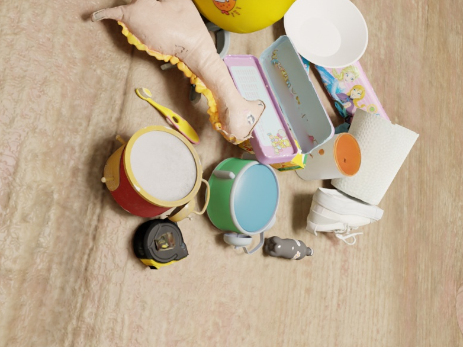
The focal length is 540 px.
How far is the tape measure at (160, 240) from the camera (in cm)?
78.2
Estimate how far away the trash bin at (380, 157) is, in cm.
108.7
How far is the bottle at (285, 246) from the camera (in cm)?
98.0
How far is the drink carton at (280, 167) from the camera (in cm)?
96.5
